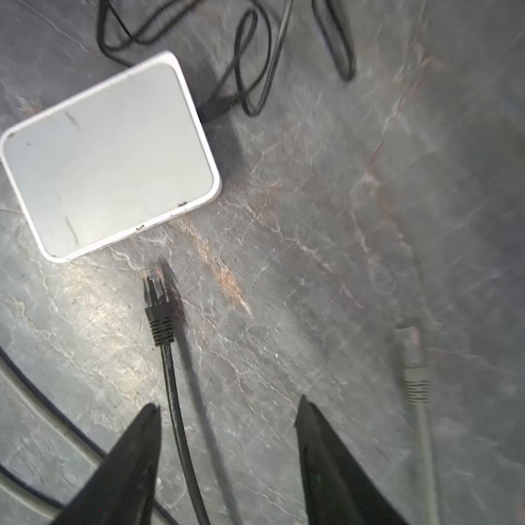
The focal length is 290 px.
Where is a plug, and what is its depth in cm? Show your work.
Pixel: (160, 309)
Edge pixels: (158, 278), (162, 345)
Size in the image = sqrt((162 - 158)^2 + (345 - 278)^2) = 67 px
True size ≈ 3.9 cm
Depth = focal length * true size / size in the image = 290 * 3.9 / 67 = 16.9 cm
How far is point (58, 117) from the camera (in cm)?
15.2
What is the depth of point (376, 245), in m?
0.176
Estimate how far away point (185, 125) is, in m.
0.151
